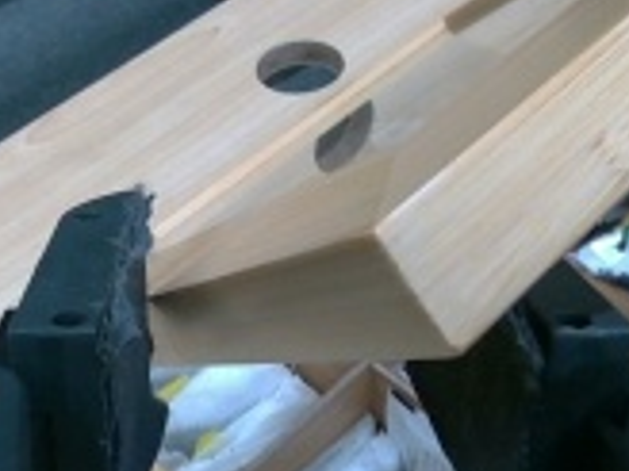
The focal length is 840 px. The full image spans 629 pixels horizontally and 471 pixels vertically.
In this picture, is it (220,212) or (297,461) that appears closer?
(297,461)

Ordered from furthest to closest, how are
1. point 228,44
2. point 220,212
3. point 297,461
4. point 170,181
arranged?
point 228,44 > point 170,181 > point 220,212 > point 297,461

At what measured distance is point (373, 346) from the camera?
0.086m

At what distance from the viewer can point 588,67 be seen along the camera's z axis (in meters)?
0.088

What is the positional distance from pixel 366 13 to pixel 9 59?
4.398 feet

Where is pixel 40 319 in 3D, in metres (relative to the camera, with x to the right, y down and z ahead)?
(-0.027, 0.008, 0.080)

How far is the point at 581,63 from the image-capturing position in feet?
0.288

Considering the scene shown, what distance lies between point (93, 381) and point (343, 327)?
0.085ft

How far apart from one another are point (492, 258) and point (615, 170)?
0.058 feet

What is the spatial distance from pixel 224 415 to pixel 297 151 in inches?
4.05

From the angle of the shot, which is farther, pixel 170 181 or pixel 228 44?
pixel 228 44

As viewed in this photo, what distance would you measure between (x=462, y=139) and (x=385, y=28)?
0.431 m

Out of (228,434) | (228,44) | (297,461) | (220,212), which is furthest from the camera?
(228,44)

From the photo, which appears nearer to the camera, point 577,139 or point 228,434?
point 577,139

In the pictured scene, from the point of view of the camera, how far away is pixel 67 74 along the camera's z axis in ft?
5.282

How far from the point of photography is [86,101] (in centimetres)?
47.3

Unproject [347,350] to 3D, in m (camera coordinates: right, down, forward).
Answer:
(0.003, 0.012, 0.089)

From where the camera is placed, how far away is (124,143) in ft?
1.465

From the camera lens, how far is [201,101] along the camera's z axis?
466mm

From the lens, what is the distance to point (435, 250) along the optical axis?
3.05 inches

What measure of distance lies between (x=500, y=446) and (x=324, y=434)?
169 mm

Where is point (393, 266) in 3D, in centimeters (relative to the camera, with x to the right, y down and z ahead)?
(0.7, 0.3, 7.6)

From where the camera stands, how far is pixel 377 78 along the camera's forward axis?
33.7cm
